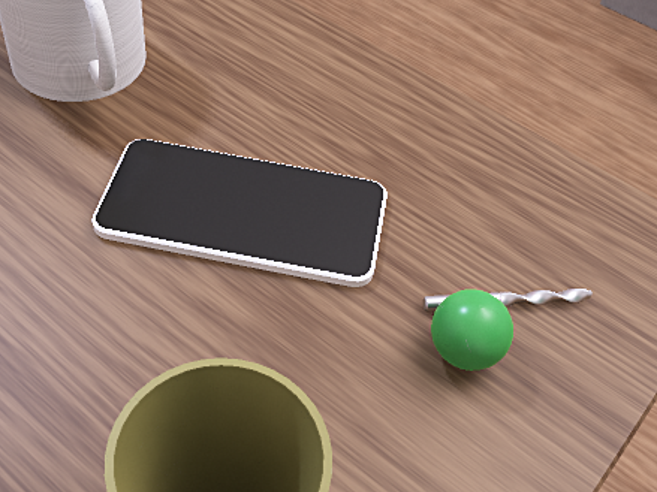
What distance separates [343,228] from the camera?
0.480 metres

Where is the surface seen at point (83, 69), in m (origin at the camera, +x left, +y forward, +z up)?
(0.152, 0.520, 0.109)

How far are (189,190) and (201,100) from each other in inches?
3.43

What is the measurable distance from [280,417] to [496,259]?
205 mm

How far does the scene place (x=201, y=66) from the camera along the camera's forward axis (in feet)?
1.872

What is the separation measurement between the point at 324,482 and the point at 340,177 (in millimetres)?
246

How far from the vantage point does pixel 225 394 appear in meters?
0.327

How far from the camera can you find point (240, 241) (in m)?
0.467

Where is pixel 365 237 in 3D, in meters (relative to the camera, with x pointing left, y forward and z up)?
(-0.021, 0.478, 0.005)

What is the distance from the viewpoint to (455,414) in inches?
16.62

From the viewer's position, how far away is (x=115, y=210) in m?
0.474

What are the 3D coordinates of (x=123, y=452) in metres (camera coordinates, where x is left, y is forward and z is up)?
(0.072, 0.300, -0.072)

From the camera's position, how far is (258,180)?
49.8cm

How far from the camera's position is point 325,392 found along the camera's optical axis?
16.66 inches

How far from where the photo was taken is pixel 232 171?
50.0cm
